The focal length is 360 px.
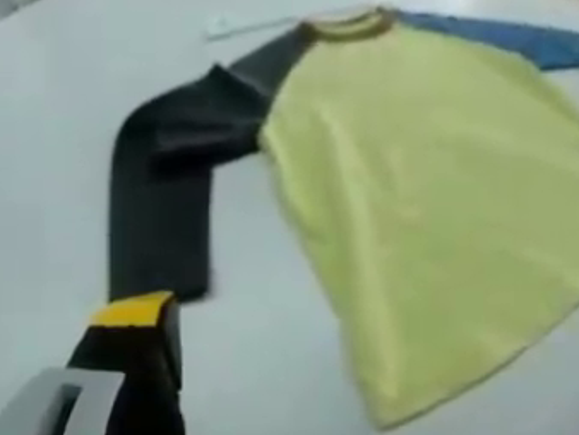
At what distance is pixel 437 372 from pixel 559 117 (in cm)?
29.9

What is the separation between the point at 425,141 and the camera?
300 millimetres

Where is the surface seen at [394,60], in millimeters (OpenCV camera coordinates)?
(115, -177, 372)

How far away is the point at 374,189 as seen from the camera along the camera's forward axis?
27.9 centimetres

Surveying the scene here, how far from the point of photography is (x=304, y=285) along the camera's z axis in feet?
0.802

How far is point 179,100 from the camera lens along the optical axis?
13.96 inches

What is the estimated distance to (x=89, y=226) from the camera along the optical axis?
29.0 cm

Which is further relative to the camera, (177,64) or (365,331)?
(177,64)

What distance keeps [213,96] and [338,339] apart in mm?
262

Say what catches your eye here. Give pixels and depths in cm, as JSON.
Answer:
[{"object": "thin white strip", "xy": [232, 29], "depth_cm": 45.0}]

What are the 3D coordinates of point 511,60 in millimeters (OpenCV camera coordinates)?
(259, -183, 344)

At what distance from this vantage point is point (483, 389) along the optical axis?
0.186 metres

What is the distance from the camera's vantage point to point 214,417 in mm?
201

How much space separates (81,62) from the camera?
0.457 meters

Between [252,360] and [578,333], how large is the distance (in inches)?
8.64

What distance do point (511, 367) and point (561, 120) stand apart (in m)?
0.270
